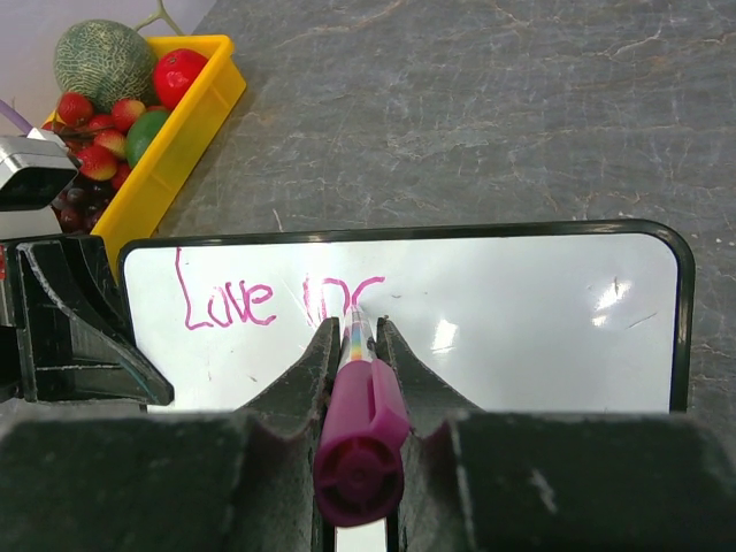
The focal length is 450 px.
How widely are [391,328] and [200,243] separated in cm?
15.5

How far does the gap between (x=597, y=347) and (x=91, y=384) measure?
0.29m

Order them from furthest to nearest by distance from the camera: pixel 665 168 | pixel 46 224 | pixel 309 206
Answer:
pixel 309 206, pixel 665 168, pixel 46 224

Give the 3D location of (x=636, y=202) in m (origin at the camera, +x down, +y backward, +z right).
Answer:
(-0.054, -0.324, 0.197)

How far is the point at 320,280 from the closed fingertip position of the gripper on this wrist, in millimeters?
83

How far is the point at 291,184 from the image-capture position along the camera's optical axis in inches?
18.07

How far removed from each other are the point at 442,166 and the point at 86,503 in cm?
39.7

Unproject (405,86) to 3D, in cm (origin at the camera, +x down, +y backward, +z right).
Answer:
(-19.6, -46.1, 4.1)

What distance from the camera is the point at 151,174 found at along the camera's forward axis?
1.550ft

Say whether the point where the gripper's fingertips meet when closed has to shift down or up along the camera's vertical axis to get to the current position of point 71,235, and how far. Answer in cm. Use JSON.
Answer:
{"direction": "up", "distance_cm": 4.6}

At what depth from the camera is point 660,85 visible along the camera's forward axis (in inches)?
14.09

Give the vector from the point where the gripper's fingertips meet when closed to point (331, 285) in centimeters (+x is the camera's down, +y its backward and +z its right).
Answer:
(-1.4, -7.6, -1.5)

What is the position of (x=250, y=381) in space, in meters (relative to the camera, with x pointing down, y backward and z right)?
(0.059, -0.255, -0.066)

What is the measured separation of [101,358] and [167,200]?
0.27 metres

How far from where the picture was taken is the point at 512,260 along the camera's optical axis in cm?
19.3

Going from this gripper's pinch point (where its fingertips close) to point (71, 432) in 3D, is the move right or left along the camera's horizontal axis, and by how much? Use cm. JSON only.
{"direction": "left", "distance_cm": 2.0}

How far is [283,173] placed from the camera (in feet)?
1.54

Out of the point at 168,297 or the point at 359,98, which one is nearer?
the point at 168,297

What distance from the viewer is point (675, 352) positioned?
0.18 m

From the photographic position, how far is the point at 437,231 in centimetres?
20.1

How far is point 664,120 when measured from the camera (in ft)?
1.13

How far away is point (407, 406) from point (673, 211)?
0.32 meters

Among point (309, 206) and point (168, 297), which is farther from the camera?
point (309, 206)

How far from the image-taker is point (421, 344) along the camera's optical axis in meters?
0.21

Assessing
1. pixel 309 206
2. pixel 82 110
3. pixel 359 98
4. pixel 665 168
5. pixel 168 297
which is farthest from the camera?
pixel 82 110

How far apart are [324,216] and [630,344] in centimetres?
29.5

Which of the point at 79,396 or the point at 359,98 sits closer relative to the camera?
the point at 79,396
